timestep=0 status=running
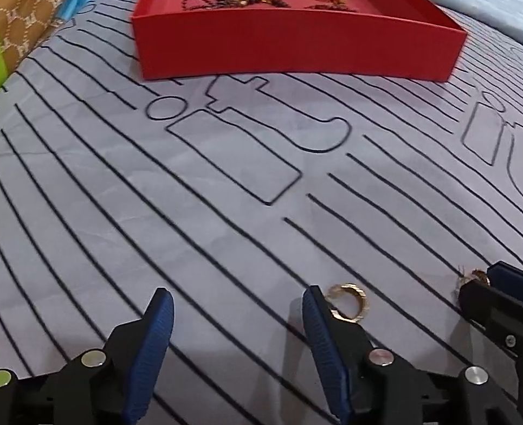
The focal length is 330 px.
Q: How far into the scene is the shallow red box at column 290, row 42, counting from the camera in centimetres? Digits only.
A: 19.5
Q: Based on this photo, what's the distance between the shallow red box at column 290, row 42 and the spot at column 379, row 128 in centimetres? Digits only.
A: 7.9
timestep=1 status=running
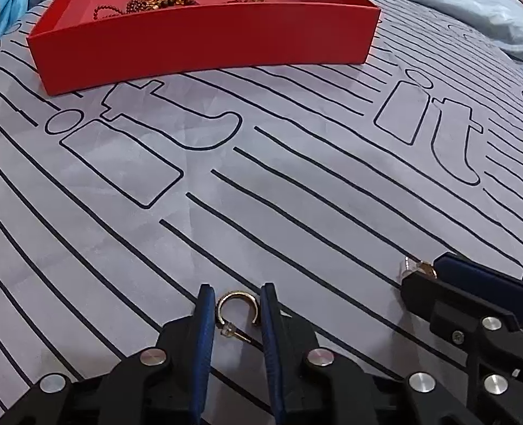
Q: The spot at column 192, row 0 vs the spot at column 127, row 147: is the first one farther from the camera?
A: yes
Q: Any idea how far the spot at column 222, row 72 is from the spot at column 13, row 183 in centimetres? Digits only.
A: 15.1
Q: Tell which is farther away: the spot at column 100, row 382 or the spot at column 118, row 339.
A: spot at column 118, row 339
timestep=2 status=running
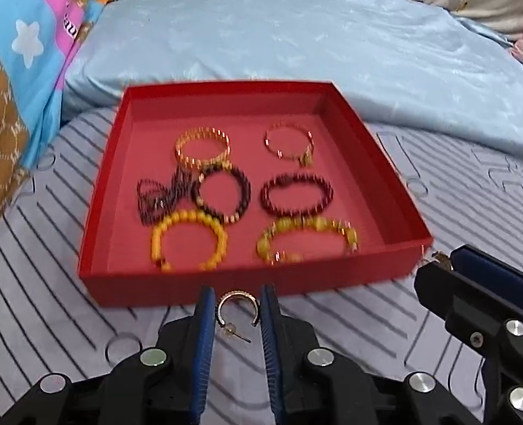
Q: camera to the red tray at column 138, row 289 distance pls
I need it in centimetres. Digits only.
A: 19.6
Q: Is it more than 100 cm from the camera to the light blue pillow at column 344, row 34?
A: no
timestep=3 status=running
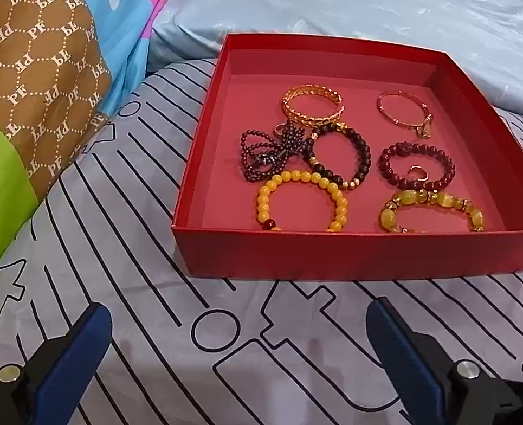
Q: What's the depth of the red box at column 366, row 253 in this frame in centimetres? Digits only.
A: 16.2
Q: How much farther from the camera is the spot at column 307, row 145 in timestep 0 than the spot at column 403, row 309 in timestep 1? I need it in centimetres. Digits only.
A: 4.5
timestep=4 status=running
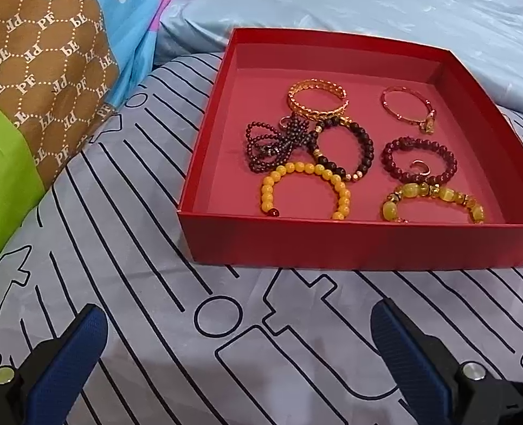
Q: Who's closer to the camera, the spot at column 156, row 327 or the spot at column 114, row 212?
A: spot at column 156, row 327
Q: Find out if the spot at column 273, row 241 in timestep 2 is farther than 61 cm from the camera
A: no
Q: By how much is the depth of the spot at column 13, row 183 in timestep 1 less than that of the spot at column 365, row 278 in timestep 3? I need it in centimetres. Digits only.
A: 4.1
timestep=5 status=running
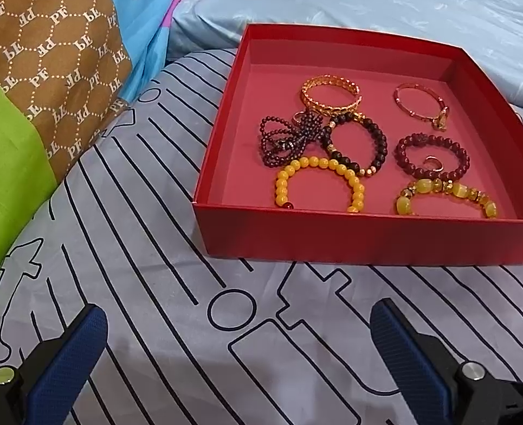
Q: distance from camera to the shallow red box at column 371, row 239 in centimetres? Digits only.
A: 16.7
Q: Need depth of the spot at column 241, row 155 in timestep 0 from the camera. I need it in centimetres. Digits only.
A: 17.2
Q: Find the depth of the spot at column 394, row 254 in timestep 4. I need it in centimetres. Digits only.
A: 17.4
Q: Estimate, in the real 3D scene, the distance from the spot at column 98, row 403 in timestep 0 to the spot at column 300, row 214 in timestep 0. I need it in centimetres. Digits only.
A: 11.7
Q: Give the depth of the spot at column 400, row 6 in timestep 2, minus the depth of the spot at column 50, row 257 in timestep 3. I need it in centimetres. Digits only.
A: 63.9
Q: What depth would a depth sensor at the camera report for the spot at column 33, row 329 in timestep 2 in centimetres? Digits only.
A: 19.0
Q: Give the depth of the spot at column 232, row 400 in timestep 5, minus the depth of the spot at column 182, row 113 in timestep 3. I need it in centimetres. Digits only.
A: -14.9
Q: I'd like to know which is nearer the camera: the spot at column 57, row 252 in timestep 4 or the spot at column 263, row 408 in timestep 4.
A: spot at column 263, row 408 in timestep 4
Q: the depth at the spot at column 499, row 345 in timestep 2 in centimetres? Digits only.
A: 7.4
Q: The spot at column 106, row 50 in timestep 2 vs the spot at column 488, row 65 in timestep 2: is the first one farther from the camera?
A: no
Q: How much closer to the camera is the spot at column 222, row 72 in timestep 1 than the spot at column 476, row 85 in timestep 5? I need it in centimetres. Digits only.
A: 5.4
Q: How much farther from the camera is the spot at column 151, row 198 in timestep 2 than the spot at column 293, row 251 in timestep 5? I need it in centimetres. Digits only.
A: 10.1
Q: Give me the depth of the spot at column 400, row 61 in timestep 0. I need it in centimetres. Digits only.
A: 21.2
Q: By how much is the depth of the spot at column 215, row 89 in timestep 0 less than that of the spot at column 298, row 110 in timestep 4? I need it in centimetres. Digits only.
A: 8.0
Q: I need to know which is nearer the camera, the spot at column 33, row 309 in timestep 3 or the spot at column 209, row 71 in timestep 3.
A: spot at column 33, row 309 in timestep 3
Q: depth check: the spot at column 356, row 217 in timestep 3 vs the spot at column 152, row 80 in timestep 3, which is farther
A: spot at column 152, row 80 in timestep 3
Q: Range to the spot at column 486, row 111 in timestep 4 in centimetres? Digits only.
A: 24.0
